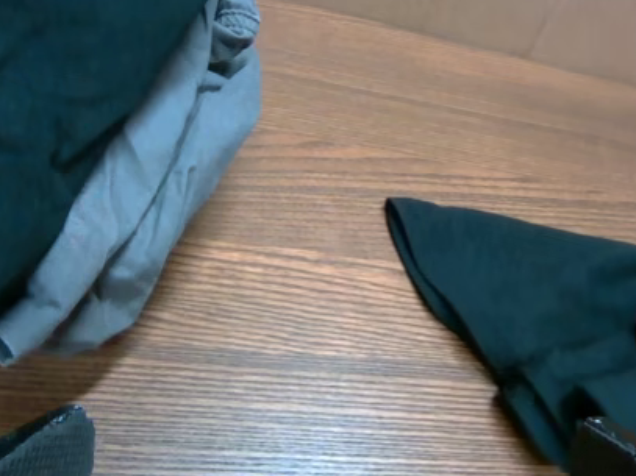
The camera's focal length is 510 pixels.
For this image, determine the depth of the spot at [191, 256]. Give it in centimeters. 28 cm.
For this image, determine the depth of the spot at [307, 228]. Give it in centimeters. 32 cm.
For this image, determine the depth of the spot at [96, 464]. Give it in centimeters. 20 cm.
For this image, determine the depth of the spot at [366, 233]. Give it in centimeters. 33 cm.
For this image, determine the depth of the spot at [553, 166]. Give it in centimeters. 46 cm.
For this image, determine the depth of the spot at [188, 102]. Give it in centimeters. 21 cm.
